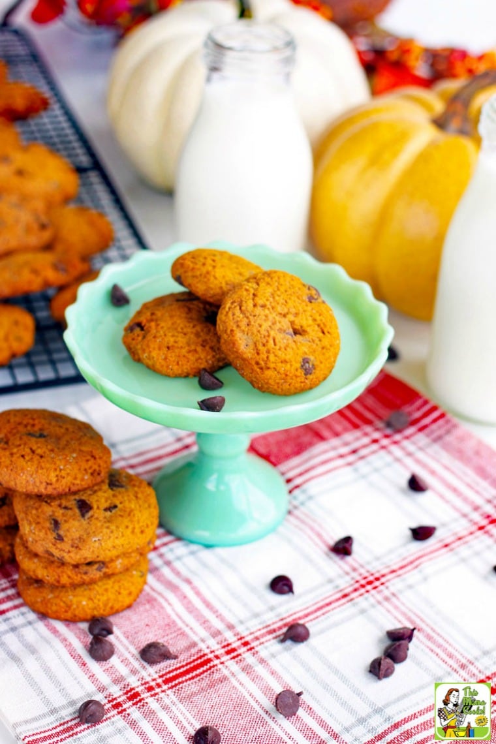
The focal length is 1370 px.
Is the stack of cookies at 237,325 nearer the camera than the cookie on cooling rack at 79,230 is? Answer yes or no.
Answer:
Yes
Is the pumpkin chocolate chip cookie at 90,520 set back farther from the camera than the glass milk bottle at 245,145? Answer yes or no.
Answer:
No
From where this photo was taken, how far away is the green cake stand at 222,436? A rough figure will do. Write numbers in words.
Answer:
Sixty-seven centimetres
Distance of the spot at pixel 236,76 from the lens? A rough figure will do. Write numbers in words.
Answer:
Seventy-six centimetres
